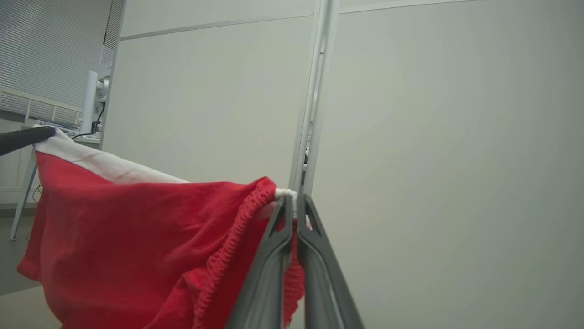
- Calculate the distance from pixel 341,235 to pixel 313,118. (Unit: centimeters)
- 37.6 cm
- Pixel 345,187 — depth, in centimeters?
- 66.8 cm
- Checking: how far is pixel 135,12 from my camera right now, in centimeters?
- 112.9 cm
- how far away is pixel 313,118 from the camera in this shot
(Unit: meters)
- 0.728 m
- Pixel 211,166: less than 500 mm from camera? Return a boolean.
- False
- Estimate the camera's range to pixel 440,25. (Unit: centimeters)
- 61.0 cm
